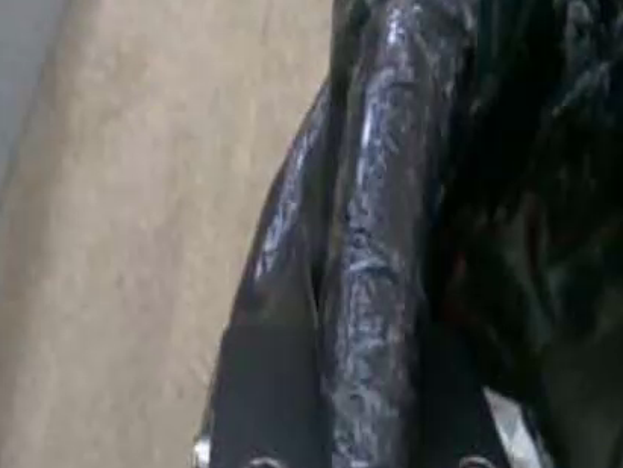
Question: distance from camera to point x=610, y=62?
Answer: 17.6 centimetres

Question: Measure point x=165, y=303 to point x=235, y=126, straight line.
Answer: 12.1 centimetres

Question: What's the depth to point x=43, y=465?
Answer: 47.1 centimetres

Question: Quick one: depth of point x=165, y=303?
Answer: 51.1 centimetres

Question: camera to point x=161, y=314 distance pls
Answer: 50.8 centimetres

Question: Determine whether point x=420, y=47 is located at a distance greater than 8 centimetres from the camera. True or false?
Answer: True

